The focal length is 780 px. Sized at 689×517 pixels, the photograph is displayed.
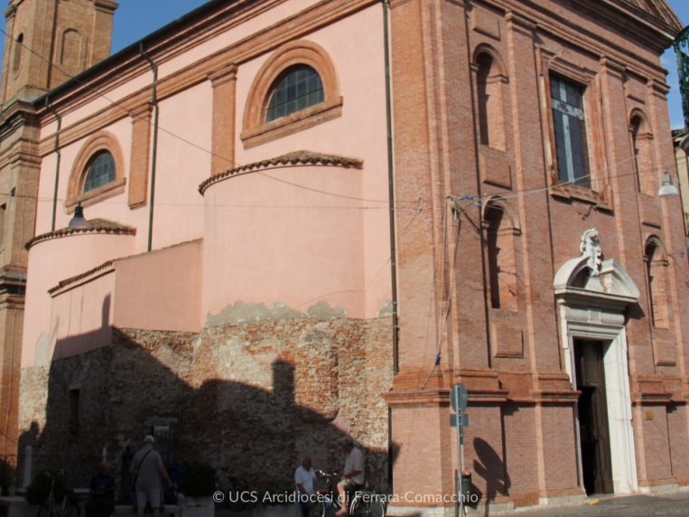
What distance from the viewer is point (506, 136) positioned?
1546 centimetres

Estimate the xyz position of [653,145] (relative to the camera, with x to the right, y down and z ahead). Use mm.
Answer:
(7664, -2790, 19424)

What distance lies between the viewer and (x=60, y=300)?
62.6 ft

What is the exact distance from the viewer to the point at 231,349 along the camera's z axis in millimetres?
15418

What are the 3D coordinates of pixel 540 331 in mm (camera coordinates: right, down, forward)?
(3712, 1377, 14830)

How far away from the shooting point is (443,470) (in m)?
12.5

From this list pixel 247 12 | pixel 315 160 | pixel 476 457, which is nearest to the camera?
pixel 476 457

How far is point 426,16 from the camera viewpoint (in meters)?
14.6

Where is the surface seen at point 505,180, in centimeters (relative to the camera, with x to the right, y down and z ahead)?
(310, -151, 1511)

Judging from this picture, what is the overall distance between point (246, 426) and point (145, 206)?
26.1 ft

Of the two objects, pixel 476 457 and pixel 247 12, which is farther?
pixel 247 12

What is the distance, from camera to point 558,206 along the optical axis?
16.2 meters

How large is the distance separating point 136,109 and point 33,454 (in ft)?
30.4

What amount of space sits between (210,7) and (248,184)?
5.67 meters

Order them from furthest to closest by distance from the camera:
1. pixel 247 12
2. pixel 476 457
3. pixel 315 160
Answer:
pixel 247 12
pixel 315 160
pixel 476 457

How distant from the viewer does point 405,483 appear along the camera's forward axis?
42.3 feet

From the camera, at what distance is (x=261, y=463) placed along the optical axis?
47.6 ft

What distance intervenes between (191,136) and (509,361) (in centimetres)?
987

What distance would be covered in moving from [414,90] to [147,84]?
9.56 m

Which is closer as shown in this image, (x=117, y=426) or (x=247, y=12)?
(x=117, y=426)

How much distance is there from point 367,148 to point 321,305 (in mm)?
3212

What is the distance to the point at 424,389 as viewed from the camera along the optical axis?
1297 cm
